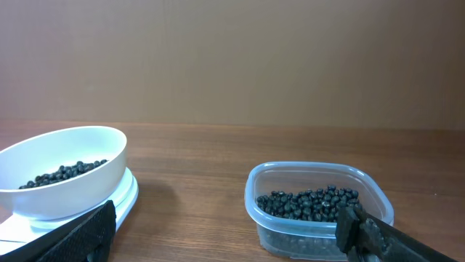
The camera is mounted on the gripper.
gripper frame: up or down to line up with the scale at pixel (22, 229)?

Down.

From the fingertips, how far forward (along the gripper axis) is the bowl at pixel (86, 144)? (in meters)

Around 0.271 meters.

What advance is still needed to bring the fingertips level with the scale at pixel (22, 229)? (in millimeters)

Around 143 millimeters.

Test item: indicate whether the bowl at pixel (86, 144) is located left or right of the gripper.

Left.

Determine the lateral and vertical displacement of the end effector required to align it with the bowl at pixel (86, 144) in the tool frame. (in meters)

Left 0.241 meters, down 0.111 meters.

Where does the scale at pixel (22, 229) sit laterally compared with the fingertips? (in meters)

Left 0.264 meters.

